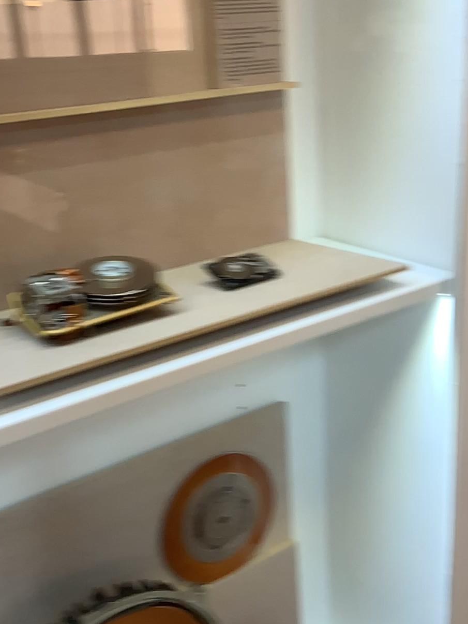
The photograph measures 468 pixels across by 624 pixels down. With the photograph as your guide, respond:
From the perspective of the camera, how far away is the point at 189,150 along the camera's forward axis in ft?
4.56

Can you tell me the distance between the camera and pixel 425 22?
1311 mm

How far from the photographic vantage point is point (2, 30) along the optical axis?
3.81 ft

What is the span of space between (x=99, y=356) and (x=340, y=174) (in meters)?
0.69

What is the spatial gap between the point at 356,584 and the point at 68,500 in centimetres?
73

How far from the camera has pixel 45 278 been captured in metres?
1.11

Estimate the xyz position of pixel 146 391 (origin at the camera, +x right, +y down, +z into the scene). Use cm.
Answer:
(-12, 10, 110)

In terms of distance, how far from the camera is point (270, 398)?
5.48ft

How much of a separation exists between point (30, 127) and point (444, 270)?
2.28ft

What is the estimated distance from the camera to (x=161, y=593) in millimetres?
1468

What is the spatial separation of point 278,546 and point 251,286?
75 cm

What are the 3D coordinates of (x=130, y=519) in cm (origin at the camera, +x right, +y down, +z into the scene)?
(-19, 38, 156)

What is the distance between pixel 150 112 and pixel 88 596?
87cm

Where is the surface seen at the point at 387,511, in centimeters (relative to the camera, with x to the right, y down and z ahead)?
(31, 40, 168)

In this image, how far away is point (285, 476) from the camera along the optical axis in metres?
1.74

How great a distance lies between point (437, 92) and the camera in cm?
130

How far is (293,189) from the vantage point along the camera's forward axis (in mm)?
1524
